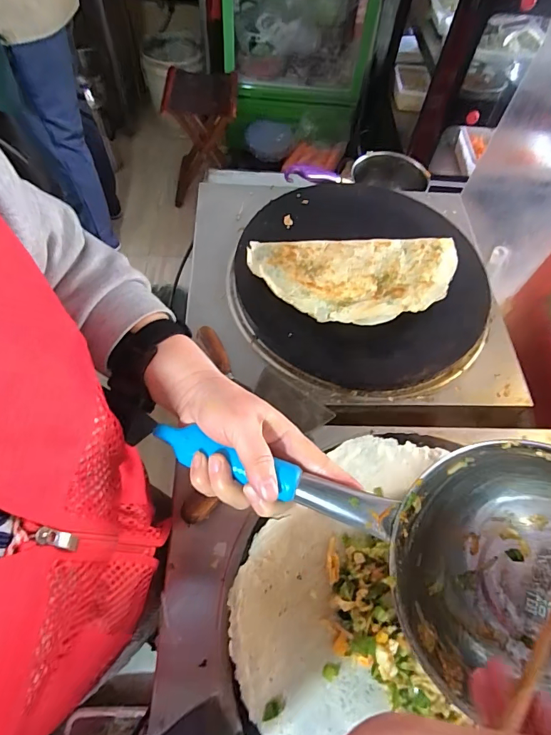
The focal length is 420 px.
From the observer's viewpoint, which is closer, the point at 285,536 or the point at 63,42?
the point at 285,536

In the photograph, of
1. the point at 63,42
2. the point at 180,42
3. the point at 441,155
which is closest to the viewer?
the point at 63,42

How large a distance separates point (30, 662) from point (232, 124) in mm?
2048

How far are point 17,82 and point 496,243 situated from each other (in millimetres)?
1240

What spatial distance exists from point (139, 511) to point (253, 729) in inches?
8.31

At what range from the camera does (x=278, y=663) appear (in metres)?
0.384

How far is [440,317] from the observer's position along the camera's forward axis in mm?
585

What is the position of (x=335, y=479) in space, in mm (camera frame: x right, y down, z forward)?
(45, 83, 307)

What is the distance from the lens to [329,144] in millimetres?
1798

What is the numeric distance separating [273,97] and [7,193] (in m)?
1.782

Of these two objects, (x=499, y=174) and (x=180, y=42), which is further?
(x=180, y=42)

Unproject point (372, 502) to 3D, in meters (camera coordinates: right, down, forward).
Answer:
(0.070, 0.097, 0.298)

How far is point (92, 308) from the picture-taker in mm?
328

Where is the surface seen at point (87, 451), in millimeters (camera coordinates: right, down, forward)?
(-119, 53, 263)

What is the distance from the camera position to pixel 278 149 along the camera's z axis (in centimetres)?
188.7

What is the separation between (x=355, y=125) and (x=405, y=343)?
1547mm

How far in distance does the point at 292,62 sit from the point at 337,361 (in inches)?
64.91

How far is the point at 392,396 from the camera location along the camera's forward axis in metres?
0.571

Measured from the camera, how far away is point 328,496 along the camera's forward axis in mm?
300

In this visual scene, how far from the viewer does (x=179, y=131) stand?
182.3 centimetres

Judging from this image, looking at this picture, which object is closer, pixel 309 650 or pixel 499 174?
pixel 309 650

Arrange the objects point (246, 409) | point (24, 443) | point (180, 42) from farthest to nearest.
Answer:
1. point (180, 42)
2. point (246, 409)
3. point (24, 443)
